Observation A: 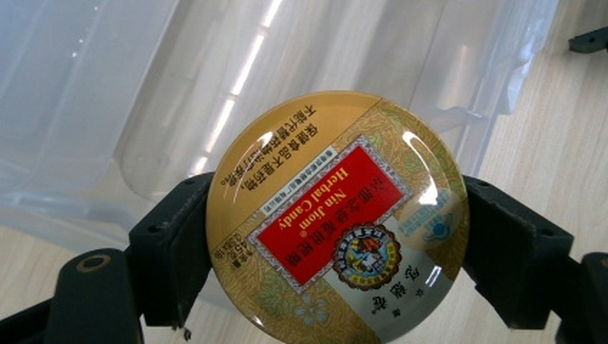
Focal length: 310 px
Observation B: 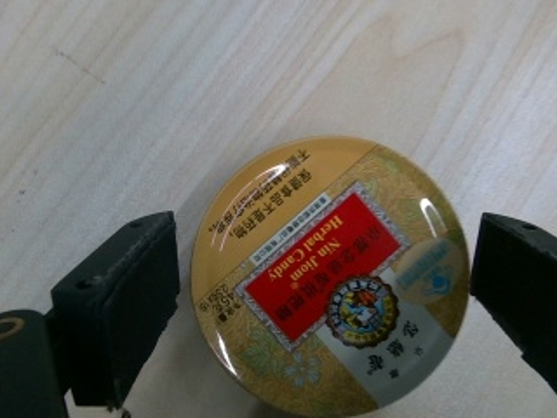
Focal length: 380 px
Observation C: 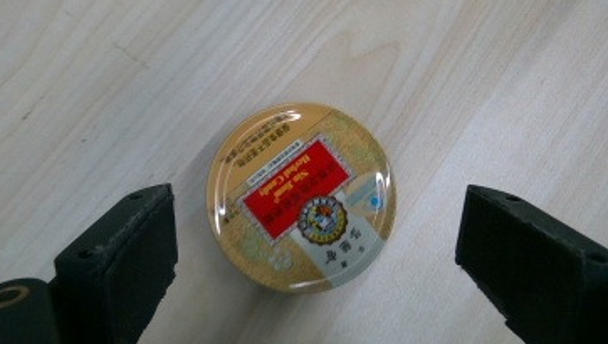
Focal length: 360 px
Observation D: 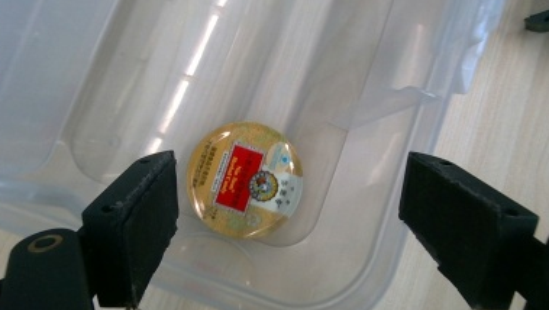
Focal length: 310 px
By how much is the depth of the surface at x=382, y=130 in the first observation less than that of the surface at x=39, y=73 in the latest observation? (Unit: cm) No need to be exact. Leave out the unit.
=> 13
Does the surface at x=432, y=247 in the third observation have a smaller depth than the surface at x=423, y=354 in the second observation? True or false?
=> false
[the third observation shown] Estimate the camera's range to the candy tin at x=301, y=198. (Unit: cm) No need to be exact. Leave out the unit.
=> 13
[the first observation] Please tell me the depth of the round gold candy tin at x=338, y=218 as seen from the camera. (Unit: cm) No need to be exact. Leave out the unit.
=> 8
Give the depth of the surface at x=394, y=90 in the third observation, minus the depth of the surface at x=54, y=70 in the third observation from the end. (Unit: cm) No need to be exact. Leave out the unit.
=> 5
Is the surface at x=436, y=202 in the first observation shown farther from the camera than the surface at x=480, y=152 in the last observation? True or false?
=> false
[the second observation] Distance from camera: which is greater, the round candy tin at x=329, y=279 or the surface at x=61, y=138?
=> surface at x=61, y=138
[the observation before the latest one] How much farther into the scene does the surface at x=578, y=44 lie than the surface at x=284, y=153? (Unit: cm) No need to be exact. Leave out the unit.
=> 5
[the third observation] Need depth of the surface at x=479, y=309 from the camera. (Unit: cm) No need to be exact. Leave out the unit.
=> 16
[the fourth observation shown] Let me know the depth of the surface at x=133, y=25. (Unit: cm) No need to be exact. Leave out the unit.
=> 22
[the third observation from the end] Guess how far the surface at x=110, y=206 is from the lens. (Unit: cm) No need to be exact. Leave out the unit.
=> 12
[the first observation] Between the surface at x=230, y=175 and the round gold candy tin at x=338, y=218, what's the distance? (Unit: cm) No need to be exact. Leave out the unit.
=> 3
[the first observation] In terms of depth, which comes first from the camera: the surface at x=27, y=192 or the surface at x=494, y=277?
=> surface at x=494, y=277
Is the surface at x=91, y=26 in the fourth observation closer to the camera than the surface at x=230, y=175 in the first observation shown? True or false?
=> false
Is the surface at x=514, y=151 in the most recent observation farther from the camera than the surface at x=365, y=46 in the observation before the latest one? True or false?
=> true
